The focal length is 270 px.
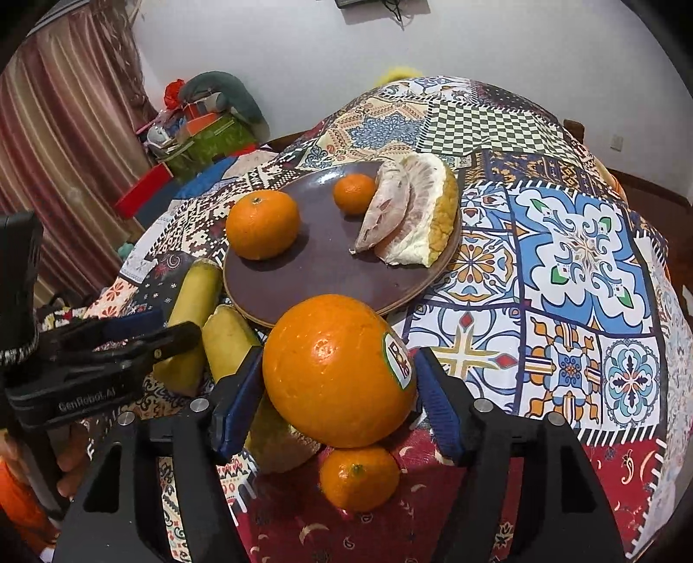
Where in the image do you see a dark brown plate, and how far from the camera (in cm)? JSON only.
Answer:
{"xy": [312, 277], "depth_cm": 19.7}

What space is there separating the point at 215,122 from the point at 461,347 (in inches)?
66.87

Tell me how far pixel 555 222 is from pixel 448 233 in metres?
0.101

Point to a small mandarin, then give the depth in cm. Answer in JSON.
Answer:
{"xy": [354, 193], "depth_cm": 21.0}

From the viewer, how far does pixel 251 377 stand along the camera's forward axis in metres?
0.095

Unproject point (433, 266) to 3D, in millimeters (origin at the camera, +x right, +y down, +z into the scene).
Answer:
(57, -13, 154)

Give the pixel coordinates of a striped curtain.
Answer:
(56, 165)

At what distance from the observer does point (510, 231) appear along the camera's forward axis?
162mm

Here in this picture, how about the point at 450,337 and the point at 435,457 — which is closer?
the point at 435,457

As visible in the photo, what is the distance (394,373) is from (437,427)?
0.025m

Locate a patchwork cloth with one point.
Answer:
[572, 260]

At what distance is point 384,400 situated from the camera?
8.8 centimetres

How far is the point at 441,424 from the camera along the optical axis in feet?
0.247

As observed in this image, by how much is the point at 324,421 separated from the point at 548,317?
13.3cm

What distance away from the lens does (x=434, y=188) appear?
0.548 ft

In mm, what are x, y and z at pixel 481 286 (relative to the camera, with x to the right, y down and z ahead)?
(86, -1, 145)

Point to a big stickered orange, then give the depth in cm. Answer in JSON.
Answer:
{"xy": [338, 373], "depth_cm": 8.7}

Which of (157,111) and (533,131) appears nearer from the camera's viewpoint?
(533,131)

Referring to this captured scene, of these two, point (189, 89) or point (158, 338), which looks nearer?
point (158, 338)

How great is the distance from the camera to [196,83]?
110.8 cm

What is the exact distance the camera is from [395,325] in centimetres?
14.9

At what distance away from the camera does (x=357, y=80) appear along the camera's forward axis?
3.564 feet
